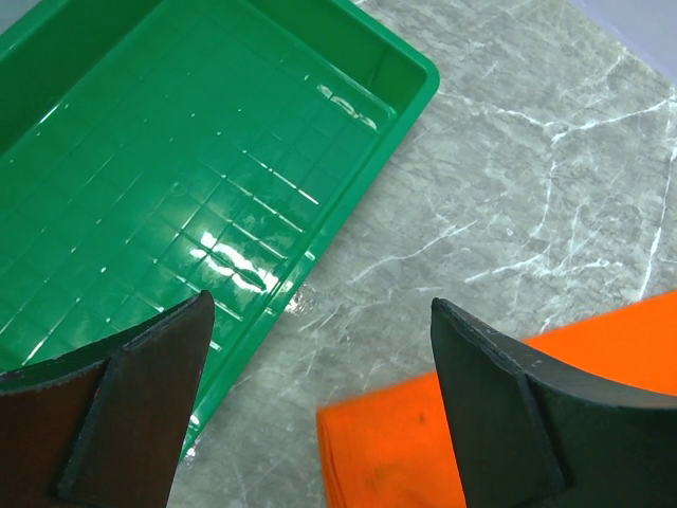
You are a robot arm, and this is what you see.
### What left-right shift would put the TCP in line with the orange cloth at 386,452? Answer in cm. Round it.
Maybe 4 cm to the right.

